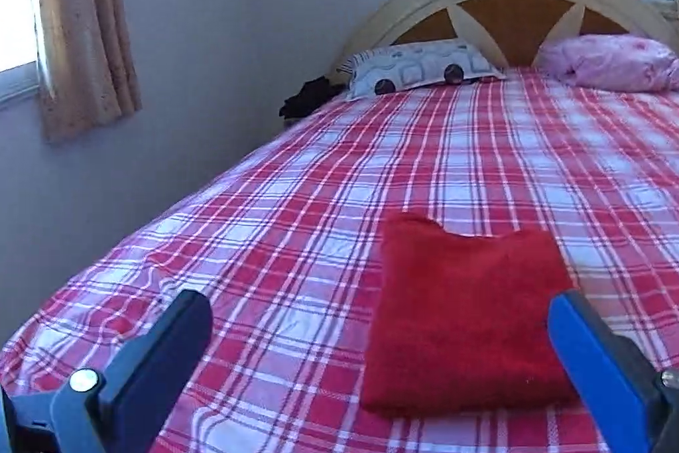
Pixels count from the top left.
the patterned pillow major axis length (feet): 1.8
